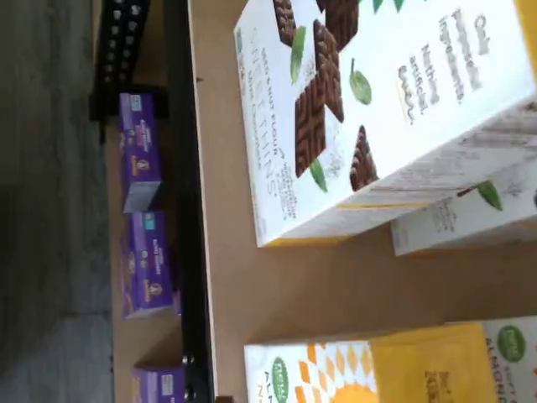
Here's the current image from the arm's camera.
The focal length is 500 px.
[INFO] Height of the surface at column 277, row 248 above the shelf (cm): 0.0
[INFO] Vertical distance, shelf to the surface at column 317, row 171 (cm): 8.9
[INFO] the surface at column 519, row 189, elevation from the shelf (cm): 10.4
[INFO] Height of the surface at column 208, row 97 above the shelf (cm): 0.0
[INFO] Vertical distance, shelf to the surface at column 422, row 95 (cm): 15.9
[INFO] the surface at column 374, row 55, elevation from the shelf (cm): 14.1
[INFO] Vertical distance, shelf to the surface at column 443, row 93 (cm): 16.7
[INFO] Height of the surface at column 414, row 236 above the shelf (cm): 2.1
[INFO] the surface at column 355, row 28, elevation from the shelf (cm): 13.3
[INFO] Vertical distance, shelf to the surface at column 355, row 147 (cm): 12.0
